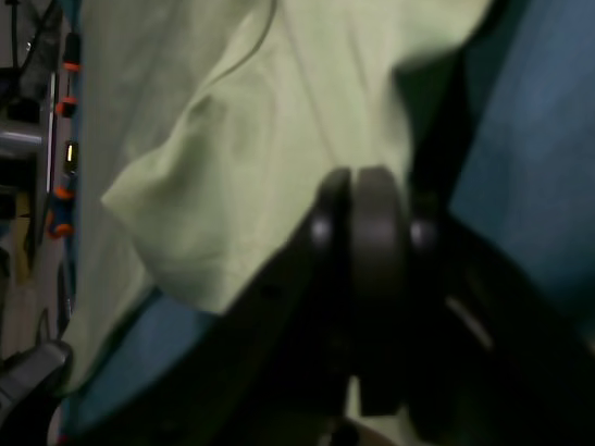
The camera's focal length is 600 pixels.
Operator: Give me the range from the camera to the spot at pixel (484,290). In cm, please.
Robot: 7.8cm.
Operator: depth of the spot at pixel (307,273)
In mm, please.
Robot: 86mm.
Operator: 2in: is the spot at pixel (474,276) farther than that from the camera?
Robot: Yes.
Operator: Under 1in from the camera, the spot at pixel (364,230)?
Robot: No.
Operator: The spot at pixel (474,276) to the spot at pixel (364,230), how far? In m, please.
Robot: 0.018m.
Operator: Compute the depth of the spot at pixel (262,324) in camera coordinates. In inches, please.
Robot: 3.0in.
